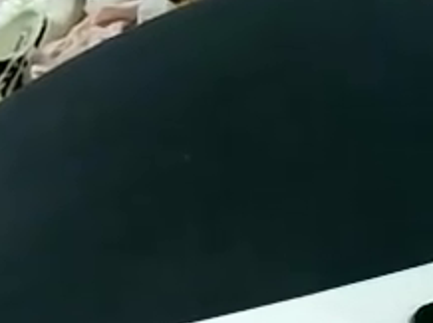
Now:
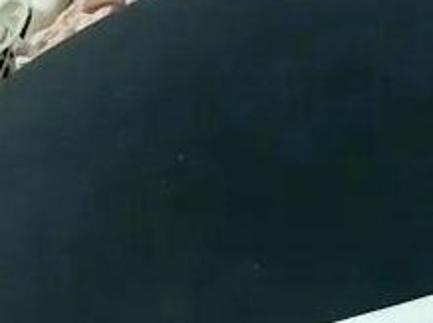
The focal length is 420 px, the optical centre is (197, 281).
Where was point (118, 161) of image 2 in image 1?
[130, 158]
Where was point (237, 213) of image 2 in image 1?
[231, 203]
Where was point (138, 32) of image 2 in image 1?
[151, 47]
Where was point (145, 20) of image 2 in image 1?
[158, 36]
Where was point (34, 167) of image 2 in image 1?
[54, 162]
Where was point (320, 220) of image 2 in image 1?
[302, 210]
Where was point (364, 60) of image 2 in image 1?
[346, 76]
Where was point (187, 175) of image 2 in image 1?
[190, 171]
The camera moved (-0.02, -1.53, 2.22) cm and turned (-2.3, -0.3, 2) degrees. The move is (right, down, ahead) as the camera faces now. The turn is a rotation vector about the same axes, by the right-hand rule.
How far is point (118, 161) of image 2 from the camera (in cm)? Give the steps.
In image 1: (130, 158)
Lens distortion: too large to triangulate
Estimated depth ≈ 16.8 cm
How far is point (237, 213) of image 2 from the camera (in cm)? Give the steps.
In image 1: (231, 203)
Lens distortion: small
Without the rotation = (231, 203) rotated by (2.3, 0.3, -2) degrees = (230, 184)
Disparity in y = 184 − 213 = -29 px
Pixels from centre = 184 − 281 = -97 px
Depth = (focal length × move down − pixels from centre × move ahead) / disparity = (420 × (-1.53) − (-97) × 2.22) / (-29) = (-642.6 − (-215.34)) / (-29) = -427.26 / (-29) = 14.7 cm
